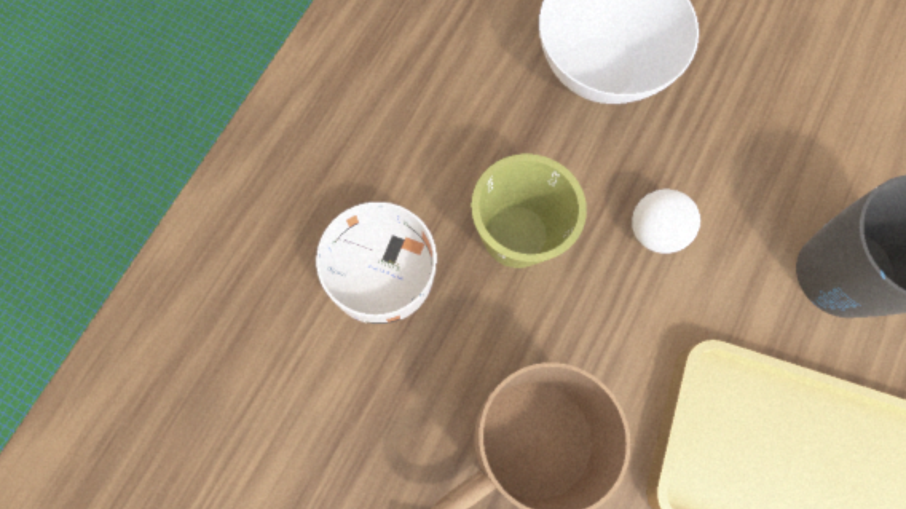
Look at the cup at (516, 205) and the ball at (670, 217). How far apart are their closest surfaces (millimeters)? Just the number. 46
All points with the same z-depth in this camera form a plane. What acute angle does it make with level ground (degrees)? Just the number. 17
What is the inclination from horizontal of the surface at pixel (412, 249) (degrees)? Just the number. 0
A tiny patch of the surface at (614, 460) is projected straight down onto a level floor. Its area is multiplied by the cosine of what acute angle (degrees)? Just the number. 89
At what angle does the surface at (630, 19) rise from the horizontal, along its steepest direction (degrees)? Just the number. 55
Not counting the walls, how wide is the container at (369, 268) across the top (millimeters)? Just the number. 75
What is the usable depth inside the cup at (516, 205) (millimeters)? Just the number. 52
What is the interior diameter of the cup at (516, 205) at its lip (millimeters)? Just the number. 62
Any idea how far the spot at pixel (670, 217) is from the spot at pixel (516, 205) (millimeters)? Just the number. 103
